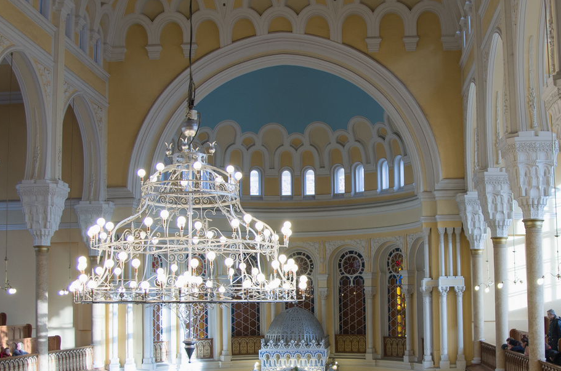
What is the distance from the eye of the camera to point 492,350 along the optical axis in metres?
13.7

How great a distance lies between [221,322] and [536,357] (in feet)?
39.1

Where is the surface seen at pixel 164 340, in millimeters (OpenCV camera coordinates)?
(-3199, 4300, 18122)

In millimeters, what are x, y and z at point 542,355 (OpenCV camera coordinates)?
(3846, 2496, 9145)

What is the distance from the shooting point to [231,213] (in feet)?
26.6

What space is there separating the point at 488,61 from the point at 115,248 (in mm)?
7595

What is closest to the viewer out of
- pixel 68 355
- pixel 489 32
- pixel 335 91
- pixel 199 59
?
pixel 489 32

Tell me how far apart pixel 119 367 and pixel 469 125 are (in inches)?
408

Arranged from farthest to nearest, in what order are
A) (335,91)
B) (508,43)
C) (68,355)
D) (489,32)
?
1. (335,91)
2. (68,355)
3. (489,32)
4. (508,43)

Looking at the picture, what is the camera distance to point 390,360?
18.3 meters

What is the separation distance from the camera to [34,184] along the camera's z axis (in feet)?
46.0

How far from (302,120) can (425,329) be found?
8.01 metres

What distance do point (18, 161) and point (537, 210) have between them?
49.3ft

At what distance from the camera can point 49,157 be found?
14.2 meters

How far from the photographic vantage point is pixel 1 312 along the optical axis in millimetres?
17981

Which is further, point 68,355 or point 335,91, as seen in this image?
point 335,91

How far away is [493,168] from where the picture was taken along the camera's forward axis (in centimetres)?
1226

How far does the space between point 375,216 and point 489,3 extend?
28.8 ft

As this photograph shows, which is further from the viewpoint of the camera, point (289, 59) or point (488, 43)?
point (289, 59)

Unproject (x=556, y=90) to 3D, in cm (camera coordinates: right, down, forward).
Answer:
(301, -104, 700)

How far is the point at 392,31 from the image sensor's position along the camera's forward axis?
1673 cm

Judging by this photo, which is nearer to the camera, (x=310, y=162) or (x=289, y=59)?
(x=289, y=59)

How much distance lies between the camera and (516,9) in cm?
975
